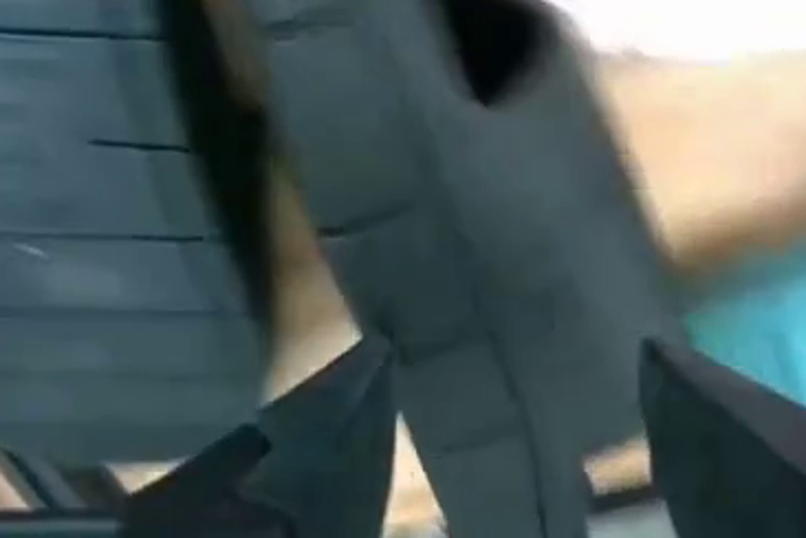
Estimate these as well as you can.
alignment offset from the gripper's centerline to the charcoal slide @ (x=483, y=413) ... Left 5 millimeters / down 25 millimeters.
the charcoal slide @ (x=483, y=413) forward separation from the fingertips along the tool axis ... 25 millimeters.
